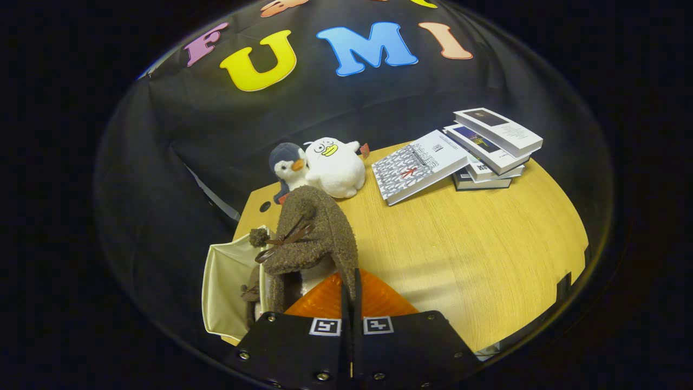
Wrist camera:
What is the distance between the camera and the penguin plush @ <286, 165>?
Seen from the camera, the penguin plush @ <286, 165> lies at a depth of 40.8 cm.

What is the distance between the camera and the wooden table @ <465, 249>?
Seen from the camera, the wooden table @ <465, 249> lies at a depth of 30.2 cm.

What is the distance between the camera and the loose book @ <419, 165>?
Seen from the camera, the loose book @ <419, 165> lies at a depth of 42.2 cm.

